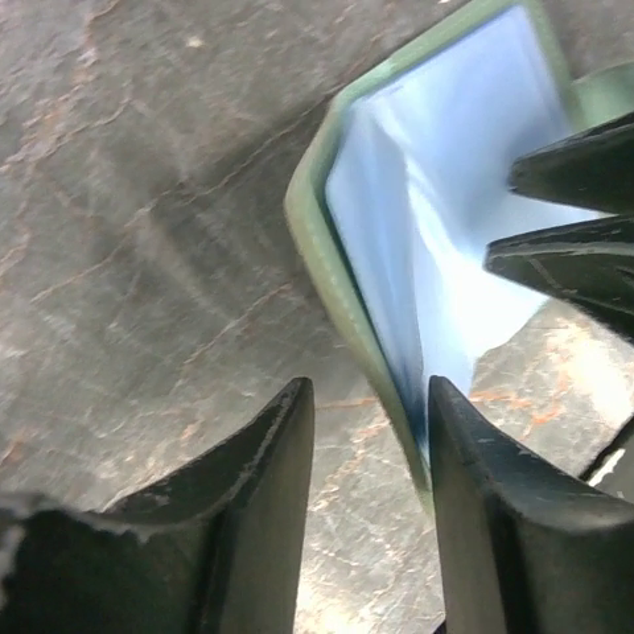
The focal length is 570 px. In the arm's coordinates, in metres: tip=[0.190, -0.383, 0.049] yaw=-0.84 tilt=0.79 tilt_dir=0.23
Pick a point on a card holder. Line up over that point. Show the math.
Card holder: pixel (428, 250)
Going straight down, the gripper lands at: (368, 390)
Error right in the picture: about 0.035 m
Error up in the picture: about 0.033 m
Picture right, in the arm's axes = (cos(yaw), sin(yaw)) = (cos(-0.84), sin(-0.84)) = (0.667, -0.745)
Picture up, in the arm's axes = (-sin(yaw), cos(yaw)) = (0.745, 0.667)
Move = error right * picture right + error up * picture up = 0.035 * (0.667, -0.745) + 0.033 * (0.745, 0.667) = (0.048, -0.004) m
Goal = tip + move = (0.190, -0.383) + (0.048, -0.004) = (0.238, -0.387) m
Distance to move = sqrt(0.048^2 + (-0.004)^2) = 0.048 m
Lined up before moving (within 0.02 m)? 0.048 >= 0.02, so no
